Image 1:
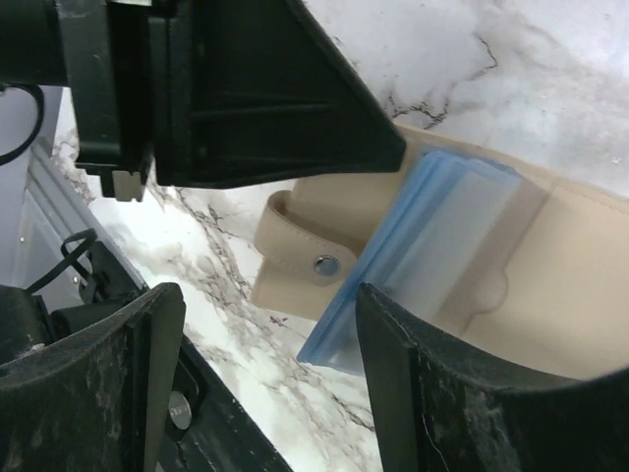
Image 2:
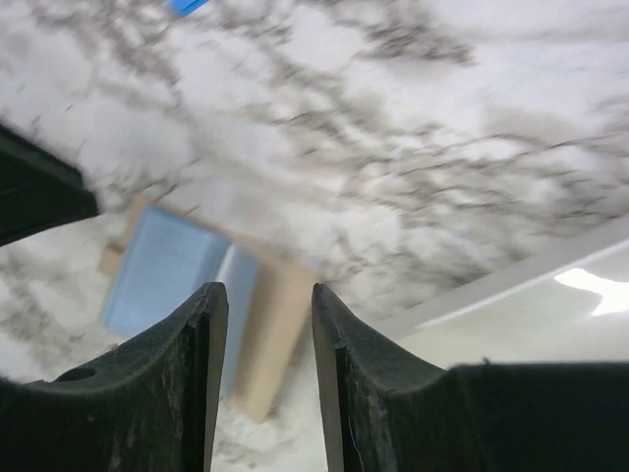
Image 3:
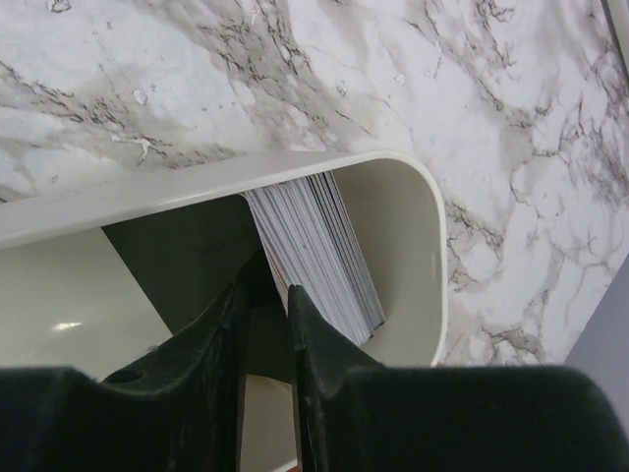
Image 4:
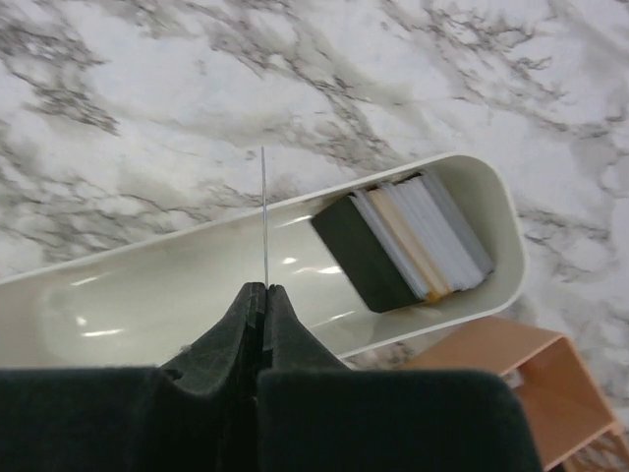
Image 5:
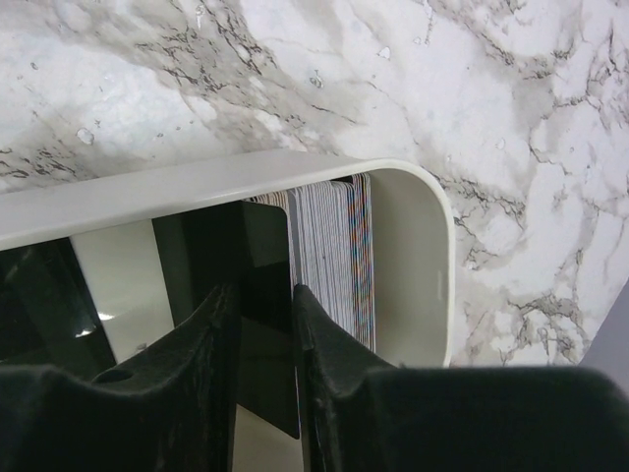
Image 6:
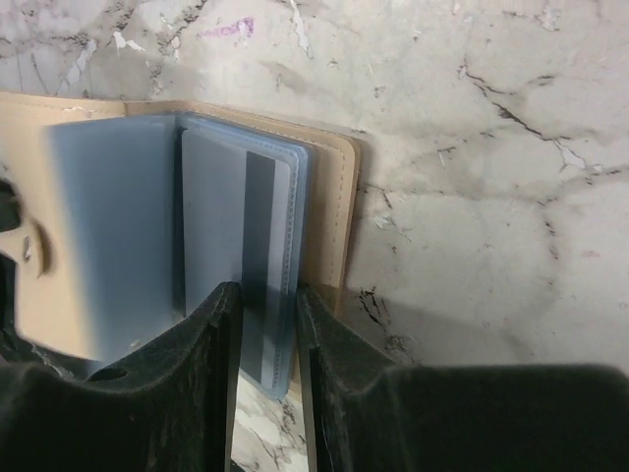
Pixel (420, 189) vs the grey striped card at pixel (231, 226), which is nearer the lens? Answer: Pixel (420, 189).
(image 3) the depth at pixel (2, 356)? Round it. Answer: 16 cm.
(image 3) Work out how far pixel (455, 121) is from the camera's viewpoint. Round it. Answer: 27 cm.
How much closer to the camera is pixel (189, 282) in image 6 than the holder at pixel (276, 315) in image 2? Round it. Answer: 10 cm.
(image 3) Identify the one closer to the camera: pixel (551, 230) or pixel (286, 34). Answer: Pixel (286, 34).
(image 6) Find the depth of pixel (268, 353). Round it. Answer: 15 cm.
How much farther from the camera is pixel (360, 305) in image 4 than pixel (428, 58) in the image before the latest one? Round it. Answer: 11 cm.
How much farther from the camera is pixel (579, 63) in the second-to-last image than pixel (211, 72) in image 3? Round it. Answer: 10 cm.
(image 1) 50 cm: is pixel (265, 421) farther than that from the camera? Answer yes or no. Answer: No.
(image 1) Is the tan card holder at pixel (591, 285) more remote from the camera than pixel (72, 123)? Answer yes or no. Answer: No.
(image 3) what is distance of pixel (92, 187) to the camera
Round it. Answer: 16 cm.
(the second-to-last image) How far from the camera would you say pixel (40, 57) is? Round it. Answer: 14 cm.
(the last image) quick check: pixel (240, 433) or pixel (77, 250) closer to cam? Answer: Pixel (77, 250).
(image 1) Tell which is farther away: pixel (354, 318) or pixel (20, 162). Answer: Pixel (20, 162).
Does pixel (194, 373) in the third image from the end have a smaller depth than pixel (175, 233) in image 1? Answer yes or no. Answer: Yes.
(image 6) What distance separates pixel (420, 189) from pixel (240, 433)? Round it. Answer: 15 cm.
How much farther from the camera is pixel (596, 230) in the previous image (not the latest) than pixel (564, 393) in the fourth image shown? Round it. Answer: 6 cm.
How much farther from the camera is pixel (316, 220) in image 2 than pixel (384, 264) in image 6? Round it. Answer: 16 cm.
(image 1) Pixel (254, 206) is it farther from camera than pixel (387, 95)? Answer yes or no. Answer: Yes.
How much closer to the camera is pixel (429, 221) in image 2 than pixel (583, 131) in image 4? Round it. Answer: 9 cm.
